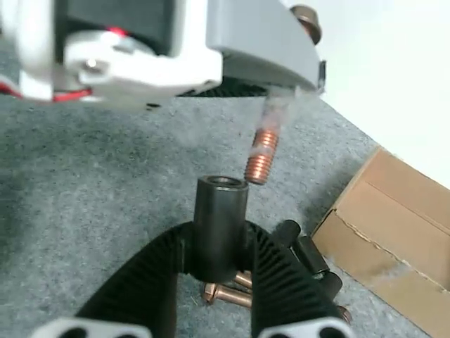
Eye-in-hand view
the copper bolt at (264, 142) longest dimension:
2 cm
